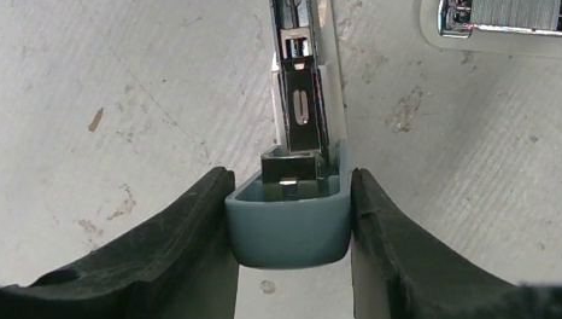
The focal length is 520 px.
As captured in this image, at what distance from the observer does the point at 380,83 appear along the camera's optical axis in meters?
0.220

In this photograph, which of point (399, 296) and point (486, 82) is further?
point (486, 82)

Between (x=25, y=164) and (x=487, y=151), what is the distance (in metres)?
0.213

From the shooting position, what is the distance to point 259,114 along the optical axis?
0.232m

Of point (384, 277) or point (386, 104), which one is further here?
point (386, 104)

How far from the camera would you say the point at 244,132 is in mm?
235

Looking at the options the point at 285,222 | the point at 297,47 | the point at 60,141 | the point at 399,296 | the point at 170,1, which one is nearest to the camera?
the point at 399,296

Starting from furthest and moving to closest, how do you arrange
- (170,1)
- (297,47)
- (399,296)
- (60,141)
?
1. (60,141)
2. (170,1)
3. (297,47)
4. (399,296)

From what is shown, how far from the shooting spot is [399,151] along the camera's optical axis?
0.735ft

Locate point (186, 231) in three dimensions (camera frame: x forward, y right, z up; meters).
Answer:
(0.098, -0.017, -0.013)

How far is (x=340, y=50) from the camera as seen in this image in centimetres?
22.1

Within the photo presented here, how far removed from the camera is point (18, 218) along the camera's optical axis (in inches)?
10.32

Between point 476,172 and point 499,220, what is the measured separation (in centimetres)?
2.3

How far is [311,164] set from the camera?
0.446 feet

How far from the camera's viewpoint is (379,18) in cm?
21.5

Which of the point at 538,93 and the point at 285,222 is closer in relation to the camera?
the point at 285,222

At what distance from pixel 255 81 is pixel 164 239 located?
145 mm

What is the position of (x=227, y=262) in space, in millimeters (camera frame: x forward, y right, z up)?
(129, -13, -25)

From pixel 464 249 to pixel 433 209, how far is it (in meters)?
0.022

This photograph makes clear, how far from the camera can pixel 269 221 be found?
0.123 metres

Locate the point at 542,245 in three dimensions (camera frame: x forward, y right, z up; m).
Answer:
(0.221, 0.113, -0.037)

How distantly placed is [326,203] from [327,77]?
111mm

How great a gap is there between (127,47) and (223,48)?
0.045m
